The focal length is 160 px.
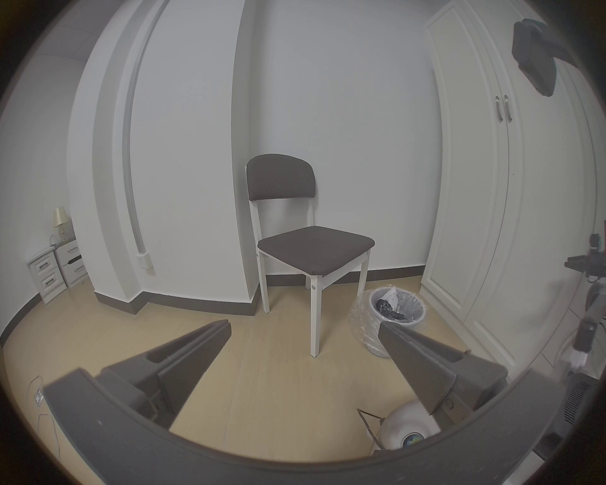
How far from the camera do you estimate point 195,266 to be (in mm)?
737

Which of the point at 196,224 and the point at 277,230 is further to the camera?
the point at 277,230

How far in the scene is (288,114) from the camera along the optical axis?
0.74 metres

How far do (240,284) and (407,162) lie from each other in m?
1.19

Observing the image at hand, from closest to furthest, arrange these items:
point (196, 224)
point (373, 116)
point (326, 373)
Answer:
point (326, 373) → point (196, 224) → point (373, 116)

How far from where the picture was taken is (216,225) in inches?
26.38

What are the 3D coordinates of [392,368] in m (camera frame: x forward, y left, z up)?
(0.513, -0.368, -0.509)

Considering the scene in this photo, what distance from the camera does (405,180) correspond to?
879 mm

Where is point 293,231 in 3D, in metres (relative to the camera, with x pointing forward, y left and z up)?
(0.791, 0.041, 0.055)

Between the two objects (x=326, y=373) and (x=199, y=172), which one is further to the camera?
(x=199, y=172)

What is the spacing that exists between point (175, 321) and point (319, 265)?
0.90 meters

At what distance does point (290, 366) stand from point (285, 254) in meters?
0.46

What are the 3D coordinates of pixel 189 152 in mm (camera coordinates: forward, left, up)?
(553, 474, 383)

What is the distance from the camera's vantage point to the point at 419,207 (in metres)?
0.94

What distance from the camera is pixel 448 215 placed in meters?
0.67

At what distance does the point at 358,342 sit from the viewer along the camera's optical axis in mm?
654

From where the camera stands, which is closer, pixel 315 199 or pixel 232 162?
pixel 232 162

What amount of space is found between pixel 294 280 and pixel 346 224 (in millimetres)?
497

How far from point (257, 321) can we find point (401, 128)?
1378 millimetres

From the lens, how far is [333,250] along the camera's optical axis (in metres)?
0.56

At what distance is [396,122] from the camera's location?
75.0 cm

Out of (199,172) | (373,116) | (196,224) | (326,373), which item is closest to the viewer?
(326,373)

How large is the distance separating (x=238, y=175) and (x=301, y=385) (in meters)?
0.88
